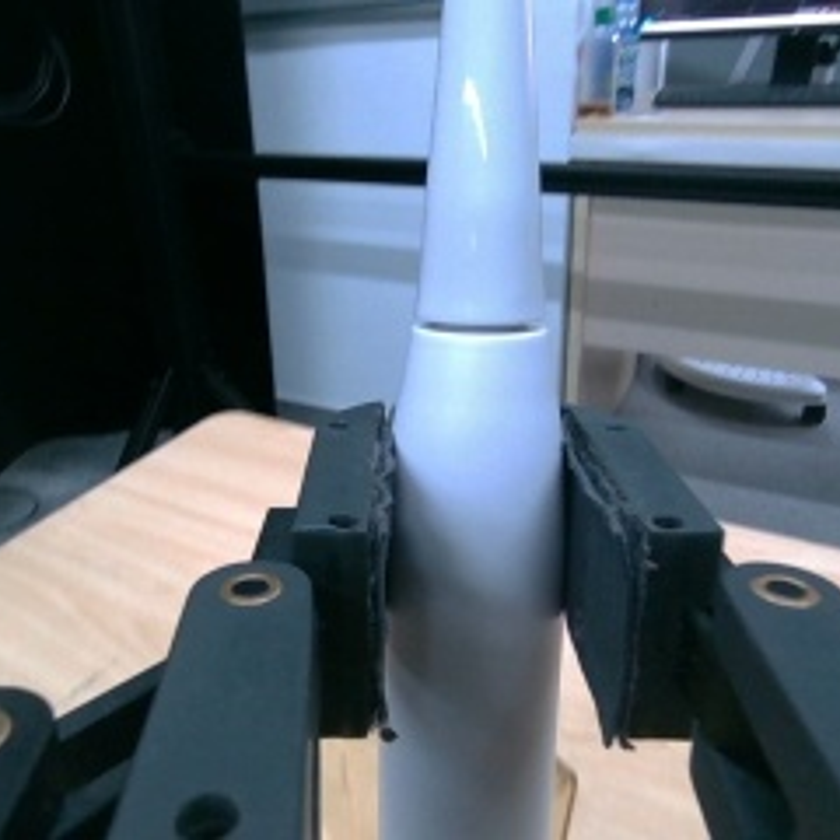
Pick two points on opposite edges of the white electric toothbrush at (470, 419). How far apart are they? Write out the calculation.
True span ≈ 2.1 cm
Endpoints: (393, 417), (558, 423)
Apparent span = √((558 − 393)² + (423 − 417)²) = 165 px
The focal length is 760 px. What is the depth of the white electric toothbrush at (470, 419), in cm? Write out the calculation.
Depth = focal length × true span ÷ apparent span = 760 × 2.1 ÷ 165 = 9.7 cm
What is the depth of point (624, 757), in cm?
33.2
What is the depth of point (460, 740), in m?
0.098
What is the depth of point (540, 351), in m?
0.094
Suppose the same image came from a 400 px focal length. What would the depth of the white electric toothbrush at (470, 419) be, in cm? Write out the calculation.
Depth = focal length × true span ÷ apparent span = 400 × 2.1 ÷ 165 = 5.1 cm
